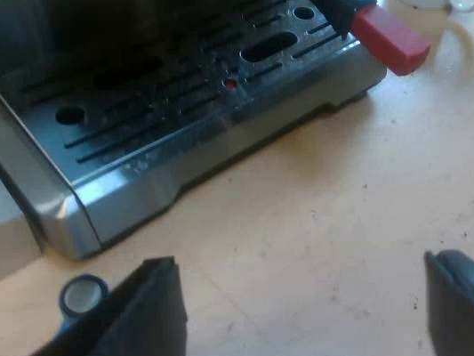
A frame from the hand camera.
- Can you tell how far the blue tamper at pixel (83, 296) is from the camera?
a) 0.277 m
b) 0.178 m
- a) 0.277 m
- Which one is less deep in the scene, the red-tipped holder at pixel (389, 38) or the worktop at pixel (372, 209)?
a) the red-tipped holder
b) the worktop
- a) the red-tipped holder
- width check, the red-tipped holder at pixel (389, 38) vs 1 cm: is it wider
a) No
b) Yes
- b) Yes
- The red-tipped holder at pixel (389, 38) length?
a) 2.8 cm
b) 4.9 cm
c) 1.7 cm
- b) 4.9 cm
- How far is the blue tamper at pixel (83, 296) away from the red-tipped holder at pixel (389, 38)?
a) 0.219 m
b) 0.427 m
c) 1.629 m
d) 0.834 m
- a) 0.219 m
